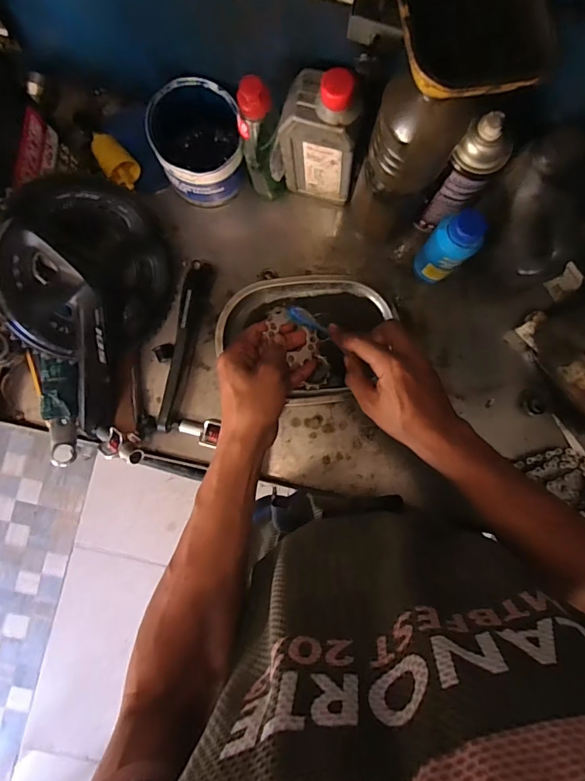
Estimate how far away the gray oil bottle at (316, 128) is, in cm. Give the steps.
Edges: (334, 67), (313, 198)
Actual size ≈ 14.6 cm
Size in pixels = √((334 - 313)² + (198 - 67)²) = 133 px
Focal length ≈ 450 px
Depth = focal length × actual size / size in pixels = 450 × 14.6 / 133 = 49.4 cm
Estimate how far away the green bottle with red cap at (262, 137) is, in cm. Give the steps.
Edges: (252, 74), (265, 197)
Actual size ≈ 13.9 cm
Size in pixels = √((265 - 252)² + (197 - 74)²) = 124 px
Depth = focal length × actual size / size in pixels = 450 × 13.9 / 124 = 50.4 cm
